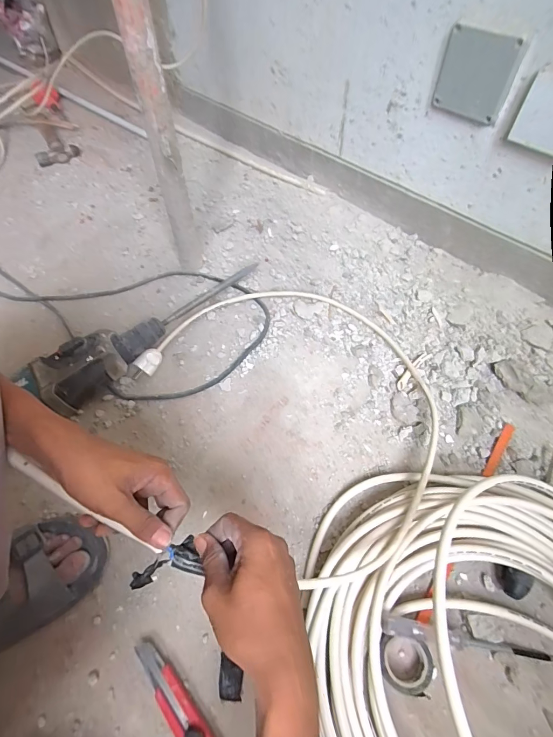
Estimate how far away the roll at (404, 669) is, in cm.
38.4
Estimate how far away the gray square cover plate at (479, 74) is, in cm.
52.7
